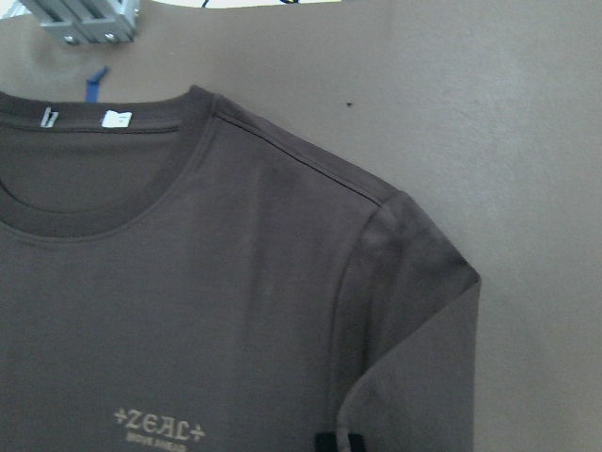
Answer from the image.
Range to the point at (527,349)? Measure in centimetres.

The point at (527,349) sits 22.5 centimetres from the camera.

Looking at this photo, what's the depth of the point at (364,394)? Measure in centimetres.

In camera coordinates, the point at (364,394) has a depth of 17.0 centimetres.

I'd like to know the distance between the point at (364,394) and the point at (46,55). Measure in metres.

The actual distance between the point at (364,394) and the point at (46,55) is close to 0.336 metres.

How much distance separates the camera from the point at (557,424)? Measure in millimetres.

The point at (557,424) is at a depth of 214 millimetres.

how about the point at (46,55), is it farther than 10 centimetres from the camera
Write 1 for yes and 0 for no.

1

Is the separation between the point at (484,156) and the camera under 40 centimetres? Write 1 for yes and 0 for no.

1

